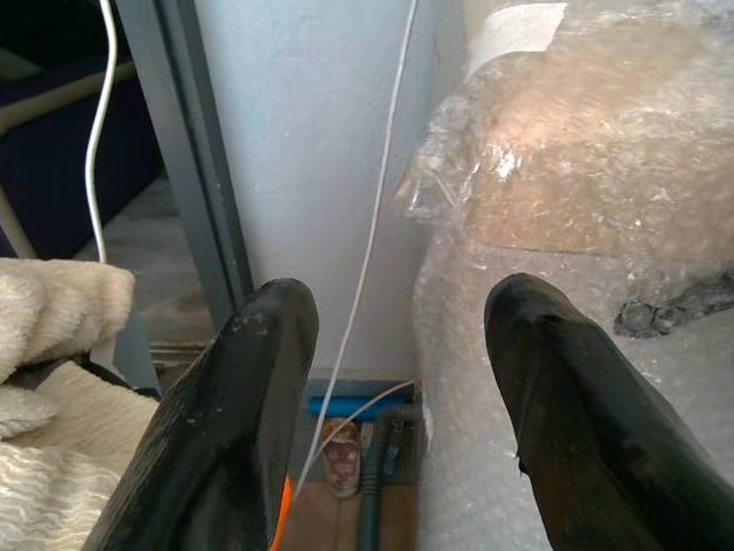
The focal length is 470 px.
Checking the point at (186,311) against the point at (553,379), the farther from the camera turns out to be the point at (186,311).
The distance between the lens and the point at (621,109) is 0.151 m.
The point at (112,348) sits 0.325 m from the camera.
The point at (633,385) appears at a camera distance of 0.062 m.
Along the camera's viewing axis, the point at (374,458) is 0.856 m out.
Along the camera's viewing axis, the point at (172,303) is 1.061 m out.
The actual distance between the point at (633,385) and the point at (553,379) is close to 0.011 m.
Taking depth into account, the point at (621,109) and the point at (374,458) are 0.809 m apart.
